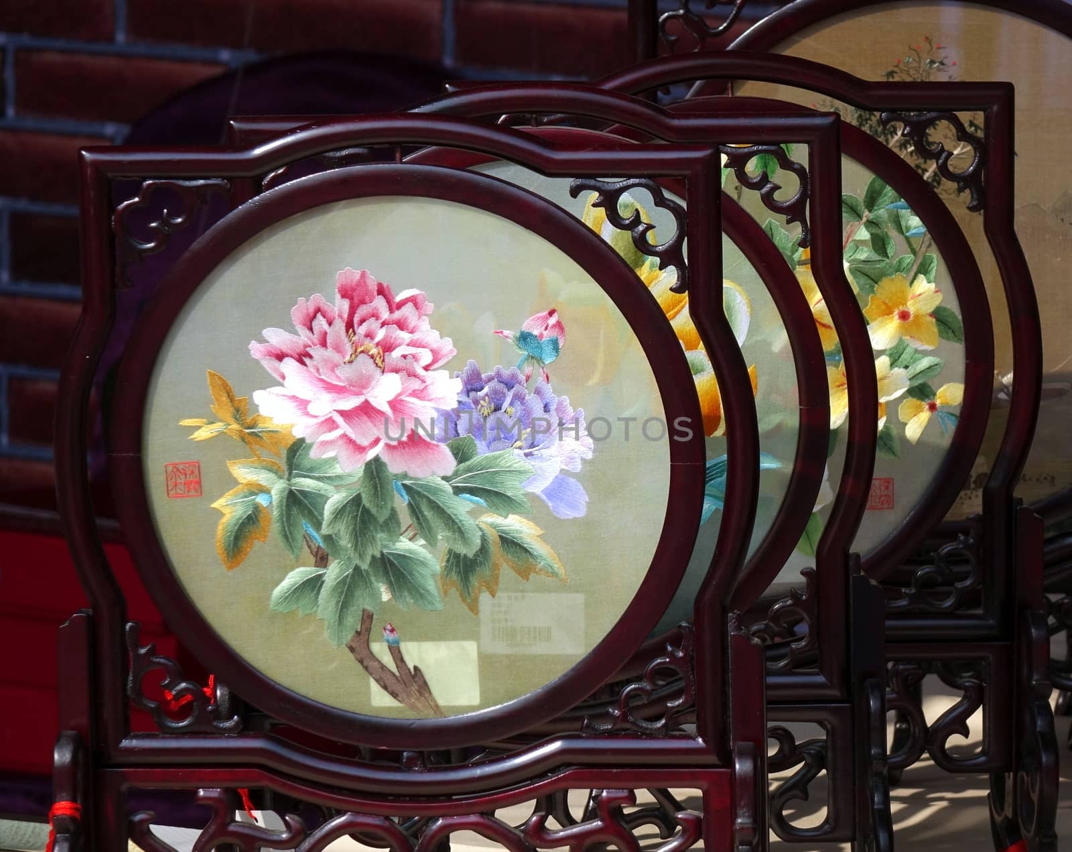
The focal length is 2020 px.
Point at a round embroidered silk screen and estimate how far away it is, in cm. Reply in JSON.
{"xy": [405, 458], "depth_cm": 96.6}
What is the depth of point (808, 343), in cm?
106.6
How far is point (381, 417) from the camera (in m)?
0.965
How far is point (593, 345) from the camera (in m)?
0.961
